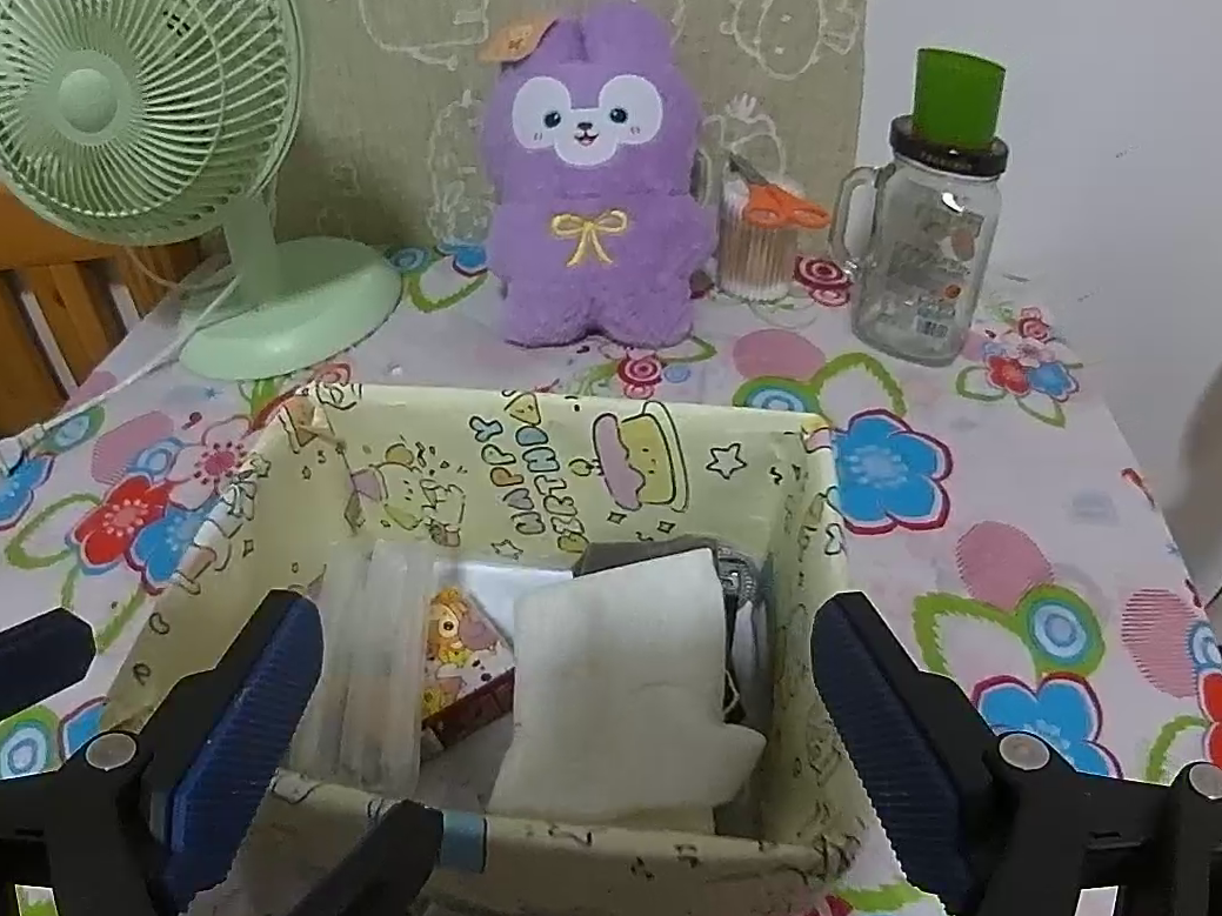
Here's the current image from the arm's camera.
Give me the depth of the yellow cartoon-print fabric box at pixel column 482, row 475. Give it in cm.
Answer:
26.8 centimeters
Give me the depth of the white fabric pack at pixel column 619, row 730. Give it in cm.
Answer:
18.5 centimeters
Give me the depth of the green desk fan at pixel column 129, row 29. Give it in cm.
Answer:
26.5 centimeters
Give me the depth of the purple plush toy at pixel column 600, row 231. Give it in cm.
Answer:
40.7 centimeters
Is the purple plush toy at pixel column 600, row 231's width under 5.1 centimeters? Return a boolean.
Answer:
false
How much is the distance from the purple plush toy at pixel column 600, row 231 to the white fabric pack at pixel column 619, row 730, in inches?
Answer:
11.5 inches
